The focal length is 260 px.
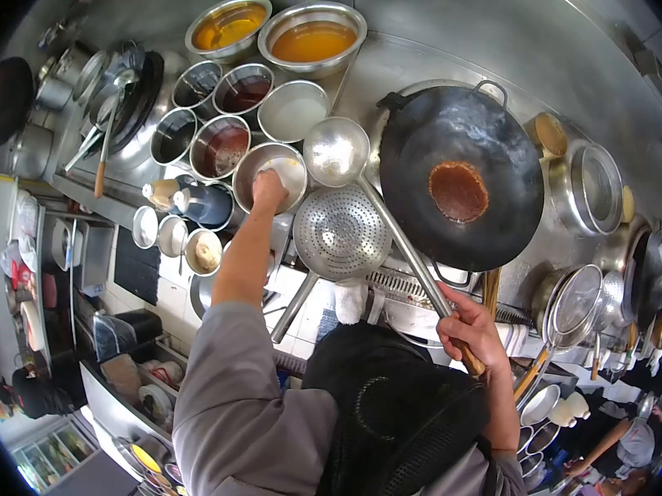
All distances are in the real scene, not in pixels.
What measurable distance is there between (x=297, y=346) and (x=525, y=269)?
1.300 meters

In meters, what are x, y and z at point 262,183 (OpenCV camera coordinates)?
(-0.154, -0.143, 0.540)

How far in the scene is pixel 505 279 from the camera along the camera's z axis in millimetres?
668

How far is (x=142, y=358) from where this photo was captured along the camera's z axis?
1.262 metres

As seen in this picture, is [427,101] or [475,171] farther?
[475,171]

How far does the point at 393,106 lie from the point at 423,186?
0.221 metres

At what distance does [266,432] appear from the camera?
158 mm

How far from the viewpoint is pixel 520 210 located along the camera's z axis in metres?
0.526

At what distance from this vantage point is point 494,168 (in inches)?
22.23

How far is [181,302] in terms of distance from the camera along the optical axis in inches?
64.12

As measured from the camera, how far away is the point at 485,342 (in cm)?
29.5

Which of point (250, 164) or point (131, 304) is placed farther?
point (131, 304)

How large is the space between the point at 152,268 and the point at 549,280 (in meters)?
2.215

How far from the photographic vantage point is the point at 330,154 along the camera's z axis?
0.493m

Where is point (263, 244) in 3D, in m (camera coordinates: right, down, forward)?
(-0.114, -0.006, 0.421)

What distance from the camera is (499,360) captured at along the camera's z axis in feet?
0.969

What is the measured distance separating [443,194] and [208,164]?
0.632m

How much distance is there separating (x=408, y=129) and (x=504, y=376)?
0.549 metres

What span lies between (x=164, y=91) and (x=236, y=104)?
141.2cm

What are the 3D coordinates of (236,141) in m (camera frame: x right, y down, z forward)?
(-0.253, -0.282, 0.600)
